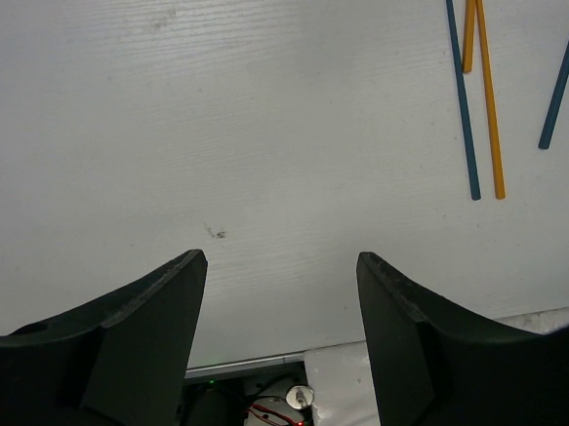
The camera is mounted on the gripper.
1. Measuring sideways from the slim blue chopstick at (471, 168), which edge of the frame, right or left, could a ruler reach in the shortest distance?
right
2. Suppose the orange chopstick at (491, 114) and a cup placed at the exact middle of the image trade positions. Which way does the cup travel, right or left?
right
